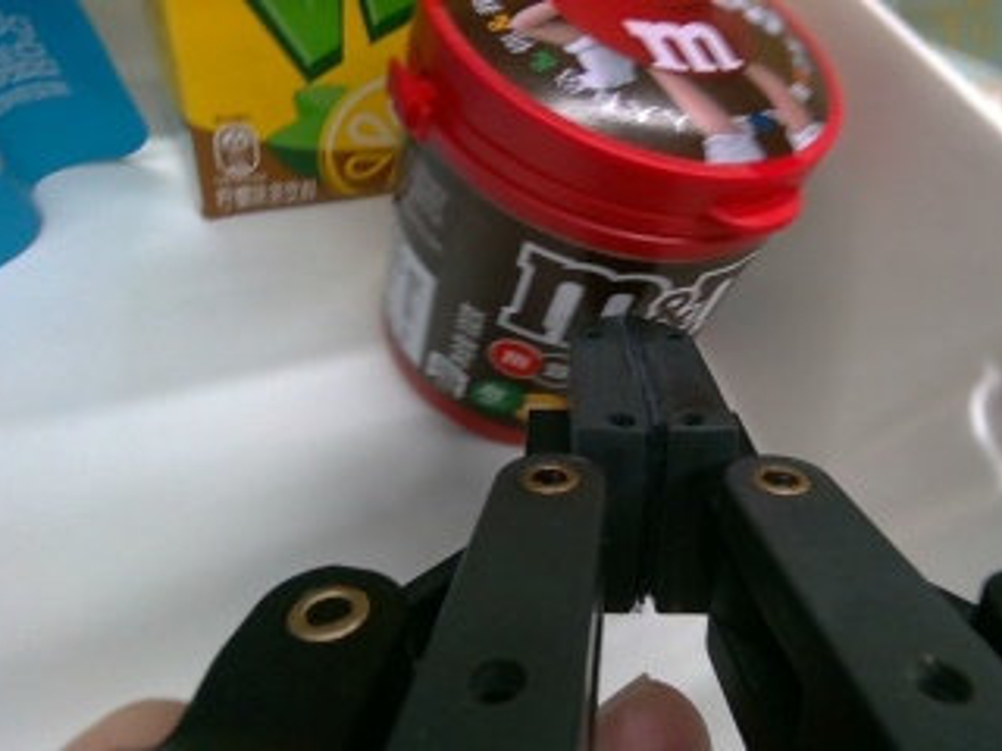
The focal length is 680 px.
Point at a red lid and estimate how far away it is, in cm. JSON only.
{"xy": [649, 151], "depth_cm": 8.6}
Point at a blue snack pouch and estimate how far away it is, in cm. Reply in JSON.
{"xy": [23, 101], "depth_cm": 12.8}
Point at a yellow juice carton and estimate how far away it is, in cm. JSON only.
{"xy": [277, 61], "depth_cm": 12.5}
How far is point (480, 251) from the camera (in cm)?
10.4
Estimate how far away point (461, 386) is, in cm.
11.9
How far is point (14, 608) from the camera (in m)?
0.099
